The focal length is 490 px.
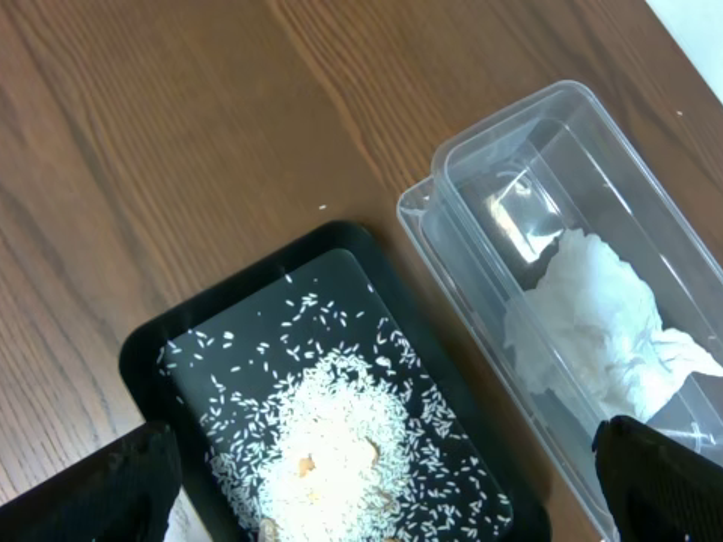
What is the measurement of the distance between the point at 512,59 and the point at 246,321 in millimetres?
339

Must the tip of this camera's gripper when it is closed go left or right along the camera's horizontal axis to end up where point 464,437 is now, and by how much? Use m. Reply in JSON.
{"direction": "right", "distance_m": 0.074}

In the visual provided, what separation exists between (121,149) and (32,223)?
0.083m

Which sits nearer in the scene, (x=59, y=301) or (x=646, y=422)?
(x=59, y=301)

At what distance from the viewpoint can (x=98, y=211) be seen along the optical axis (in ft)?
1.222

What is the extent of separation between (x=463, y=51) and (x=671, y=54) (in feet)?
0.731

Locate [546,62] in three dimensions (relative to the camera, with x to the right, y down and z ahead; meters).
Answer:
(0.176, -0.199, 0.456)

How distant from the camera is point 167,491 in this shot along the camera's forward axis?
0.096m

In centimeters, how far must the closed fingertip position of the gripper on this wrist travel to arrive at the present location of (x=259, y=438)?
27.2

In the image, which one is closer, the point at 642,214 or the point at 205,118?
the point at 642,214

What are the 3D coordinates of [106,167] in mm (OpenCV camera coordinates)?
(-194, -79, 381)

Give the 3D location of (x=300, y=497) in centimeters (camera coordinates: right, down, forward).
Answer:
(-4.2, 15.6, 33.7)

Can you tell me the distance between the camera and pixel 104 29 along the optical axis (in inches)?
16.04

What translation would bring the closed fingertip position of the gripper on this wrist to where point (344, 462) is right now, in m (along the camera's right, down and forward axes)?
(-0.015, 0.102, 0.251)

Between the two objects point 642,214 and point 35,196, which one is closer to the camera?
point 642,214

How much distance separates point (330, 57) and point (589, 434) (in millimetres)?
364

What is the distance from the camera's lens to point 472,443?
1.187 ft

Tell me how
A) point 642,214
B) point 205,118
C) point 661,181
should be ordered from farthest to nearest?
point 661,181, point 205,118, point 642,214

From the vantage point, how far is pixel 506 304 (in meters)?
0.324

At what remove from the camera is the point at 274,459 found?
341 millimetres

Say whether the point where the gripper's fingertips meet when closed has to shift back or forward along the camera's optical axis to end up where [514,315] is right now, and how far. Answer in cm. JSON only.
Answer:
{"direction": "forward", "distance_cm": 22.6}

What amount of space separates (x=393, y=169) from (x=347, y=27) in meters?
0.141

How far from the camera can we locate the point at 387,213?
40.0 cm

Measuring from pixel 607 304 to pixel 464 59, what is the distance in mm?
253

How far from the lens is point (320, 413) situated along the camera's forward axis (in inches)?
13.90

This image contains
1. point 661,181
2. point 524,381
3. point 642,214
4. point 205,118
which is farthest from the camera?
point 661,181

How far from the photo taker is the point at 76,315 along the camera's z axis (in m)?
0.353
